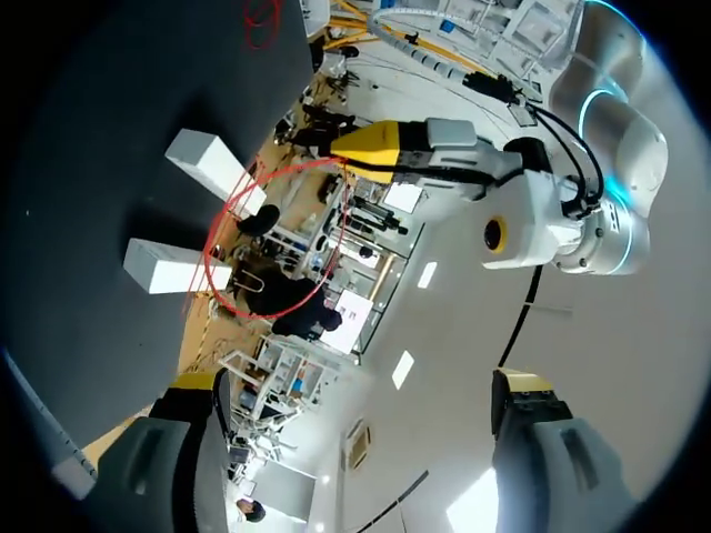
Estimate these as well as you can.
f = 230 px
Q1. Judging by depth only, is pixel [490, 251] nearer to the viewer than pixel [348, 89]?
A1. Yes.

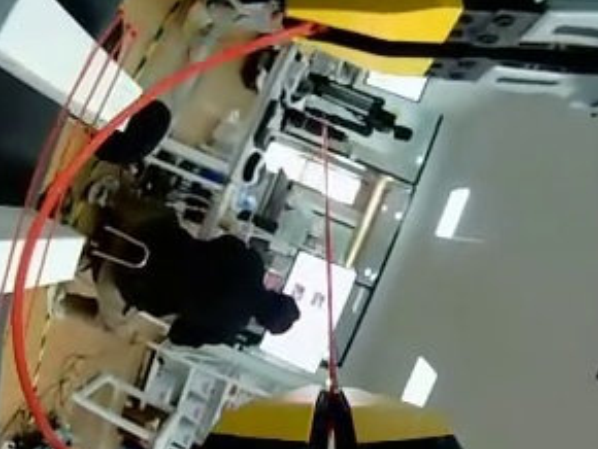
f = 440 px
Q2. Judging by depth only, is pixel [384, 305] nearer to the viewer than pixel [227, 139]?
A2. No.

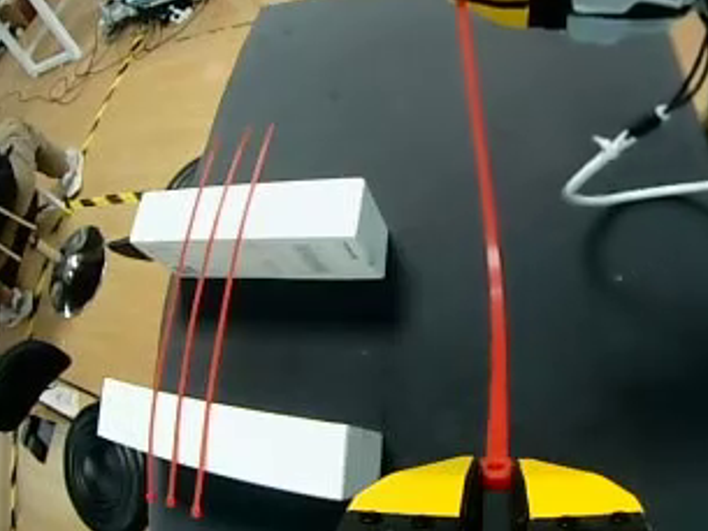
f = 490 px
Q3. Judging by depth only, is pixel [282, 390] nearer to the viewer than pixel [692, 451]?
A3. No.

